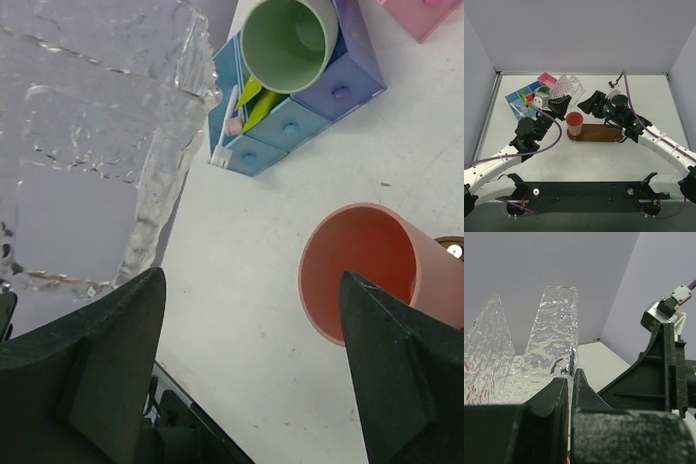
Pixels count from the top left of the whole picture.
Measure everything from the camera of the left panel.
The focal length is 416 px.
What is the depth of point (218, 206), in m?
0.638
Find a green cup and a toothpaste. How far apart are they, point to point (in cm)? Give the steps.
Green cup: at (289, 40), depth ≈ 42.3 cm
Toothpaste: at (262, 114), depth ≈ 46.9 cm
Gap in the image plane ≈ 6.9 cm
Depth gap = 46.9 - 42.3 = 4.6 cm
Straight-line distance = √(gap in the image plane² + depth gap²) = √(6.9² + 4.6²) = 8.3 cm
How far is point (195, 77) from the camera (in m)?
0.166
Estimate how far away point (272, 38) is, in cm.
41.1
